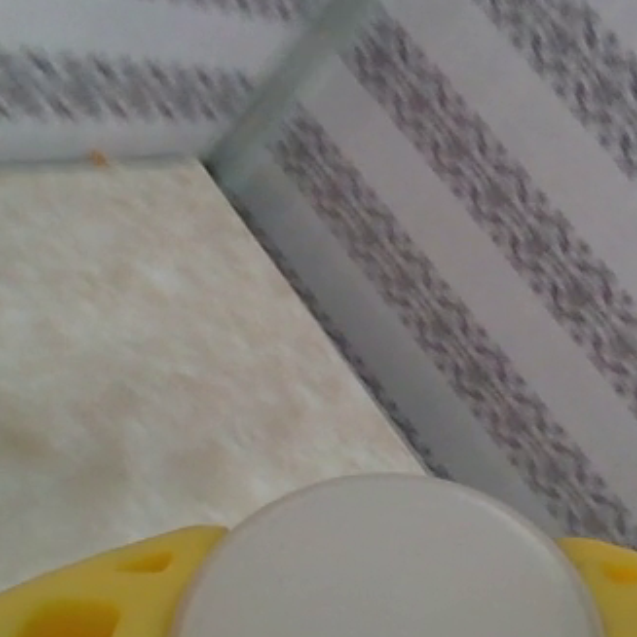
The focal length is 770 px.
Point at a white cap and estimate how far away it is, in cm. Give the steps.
Pixel: (390, 614)
Edge pixels: (178, 615), (597, 615)
Size in pixels = 597 - 178 = 419 px
Real size ≈ 3.6 cm
Depth = focal length × real size / size in pixels = 770 × 3.6 / 419 = 6.6 cm
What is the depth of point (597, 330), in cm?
69.6
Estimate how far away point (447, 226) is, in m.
0.750
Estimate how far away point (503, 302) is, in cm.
73.6
